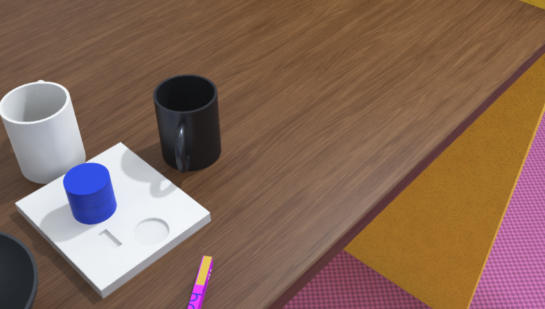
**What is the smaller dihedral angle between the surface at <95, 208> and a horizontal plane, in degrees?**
~90 degrees

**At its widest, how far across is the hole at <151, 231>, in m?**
~0.04 meters

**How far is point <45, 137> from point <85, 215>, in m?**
~0.10 meters

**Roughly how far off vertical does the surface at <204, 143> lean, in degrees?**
~0 degrees

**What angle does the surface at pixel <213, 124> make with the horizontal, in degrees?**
~90 degrees

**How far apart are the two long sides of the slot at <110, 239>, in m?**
~0.01 meters

